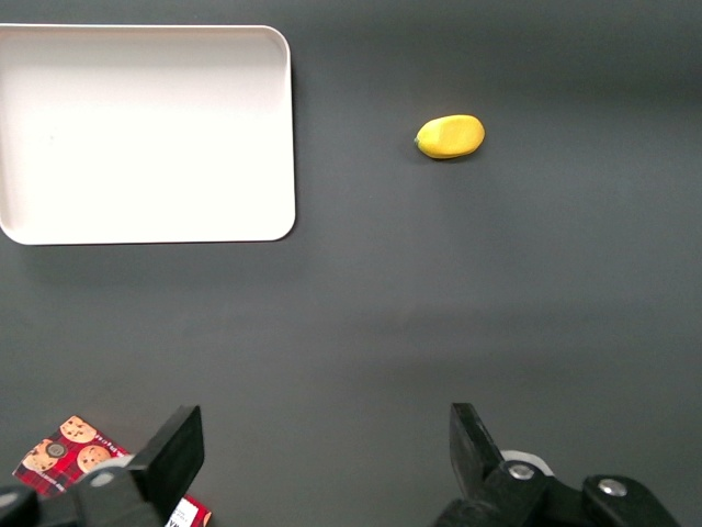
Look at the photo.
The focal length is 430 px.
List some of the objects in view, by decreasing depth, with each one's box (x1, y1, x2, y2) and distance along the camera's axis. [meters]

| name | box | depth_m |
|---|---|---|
| red cookie box | [13, 416, 212, 527] | 0.555 |
| white rectangular tray | [0, 24, 295, 245] | 0.541 |
| yellow lemon | [415, 115, 485, 159] | 0.534 |

